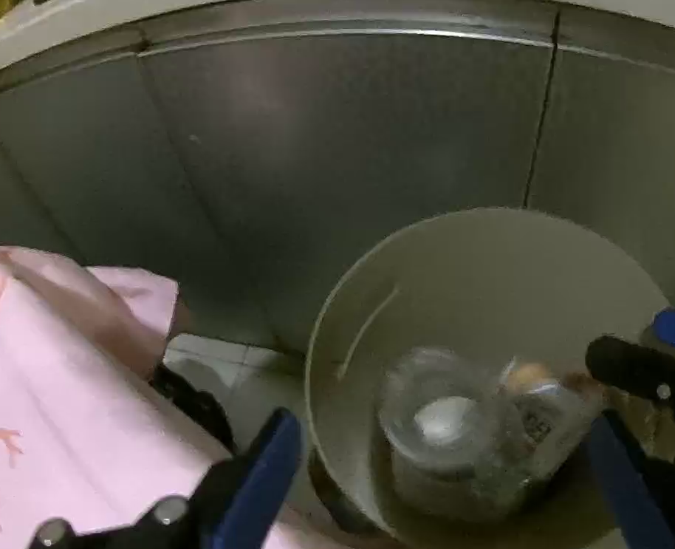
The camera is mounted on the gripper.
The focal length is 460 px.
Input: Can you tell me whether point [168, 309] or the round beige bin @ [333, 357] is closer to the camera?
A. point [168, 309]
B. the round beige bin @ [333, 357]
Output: B. the round beige bin @ [333, 357]
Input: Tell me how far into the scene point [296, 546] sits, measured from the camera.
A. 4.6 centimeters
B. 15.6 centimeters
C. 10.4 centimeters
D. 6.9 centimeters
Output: B. 15.6 centimeters
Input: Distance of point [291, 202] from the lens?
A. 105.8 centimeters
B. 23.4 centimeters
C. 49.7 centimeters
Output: C. 49.7 centimeters
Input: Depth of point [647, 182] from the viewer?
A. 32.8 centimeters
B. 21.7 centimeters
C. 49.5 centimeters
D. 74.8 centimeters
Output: A. 32.8 centimeters
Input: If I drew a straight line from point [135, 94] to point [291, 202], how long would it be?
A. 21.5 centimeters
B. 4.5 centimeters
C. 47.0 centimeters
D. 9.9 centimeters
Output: A. 21.5 centimeters
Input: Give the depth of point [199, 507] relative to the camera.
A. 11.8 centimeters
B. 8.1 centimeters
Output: B. 8.1 centimeters
